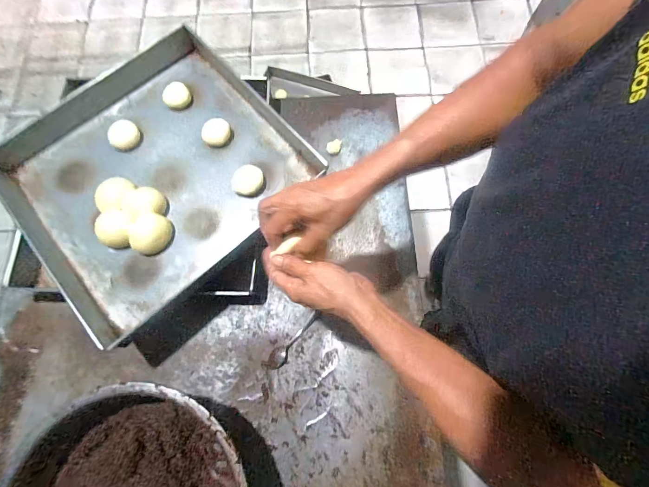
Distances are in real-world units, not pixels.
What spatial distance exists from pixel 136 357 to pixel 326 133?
1.906 ft

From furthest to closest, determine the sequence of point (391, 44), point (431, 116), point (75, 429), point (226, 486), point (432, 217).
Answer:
point (391, 44), point (432, 217), point (226, 486), point (75, 429), point (431, 116)

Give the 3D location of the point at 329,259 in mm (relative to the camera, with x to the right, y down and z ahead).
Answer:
(9, 29, 643)

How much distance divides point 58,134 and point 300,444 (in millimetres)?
741

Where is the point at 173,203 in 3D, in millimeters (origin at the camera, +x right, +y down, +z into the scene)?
(-285, -77, 625)

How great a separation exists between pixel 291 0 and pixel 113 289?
73.11 inches

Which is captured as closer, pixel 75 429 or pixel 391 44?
pixel 75 429

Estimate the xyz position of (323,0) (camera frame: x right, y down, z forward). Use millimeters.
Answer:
(-4, -1347, 1789)

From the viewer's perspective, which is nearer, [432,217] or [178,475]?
[178,475]

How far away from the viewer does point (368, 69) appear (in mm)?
1645

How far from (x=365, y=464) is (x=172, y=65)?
0.833 metres

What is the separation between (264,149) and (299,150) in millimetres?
70

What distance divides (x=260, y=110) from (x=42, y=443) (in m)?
0.644

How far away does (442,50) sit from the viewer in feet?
5.386

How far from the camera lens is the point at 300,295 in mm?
407

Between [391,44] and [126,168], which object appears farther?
[391,44]

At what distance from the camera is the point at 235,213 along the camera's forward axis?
61.9cm

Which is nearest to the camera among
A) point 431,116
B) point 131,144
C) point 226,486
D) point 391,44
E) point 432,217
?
point 431,116

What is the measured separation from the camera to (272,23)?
1.770 m

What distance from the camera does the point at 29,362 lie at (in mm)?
598

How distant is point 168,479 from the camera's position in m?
0.533

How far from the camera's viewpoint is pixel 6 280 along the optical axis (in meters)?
0.590

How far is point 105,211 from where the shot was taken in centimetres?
58.9
